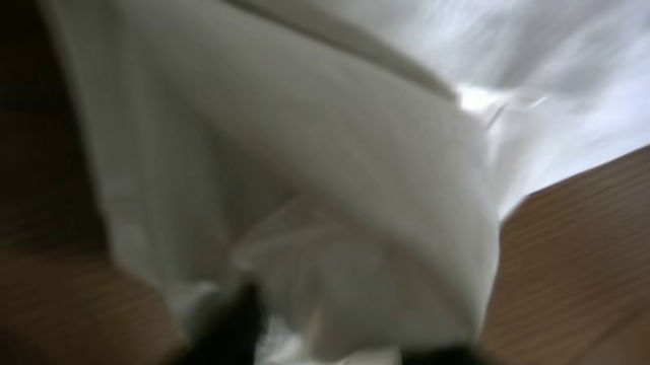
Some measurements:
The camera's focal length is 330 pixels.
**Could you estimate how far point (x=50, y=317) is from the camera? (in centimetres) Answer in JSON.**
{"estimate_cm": 9.9}

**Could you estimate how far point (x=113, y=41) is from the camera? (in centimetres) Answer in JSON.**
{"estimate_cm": 8.0}

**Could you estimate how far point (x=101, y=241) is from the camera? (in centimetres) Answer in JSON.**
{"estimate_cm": 9.6}

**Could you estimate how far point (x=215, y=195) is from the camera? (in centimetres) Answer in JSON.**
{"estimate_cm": 9.7}

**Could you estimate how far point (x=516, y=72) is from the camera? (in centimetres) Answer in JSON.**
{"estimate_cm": 11.4}

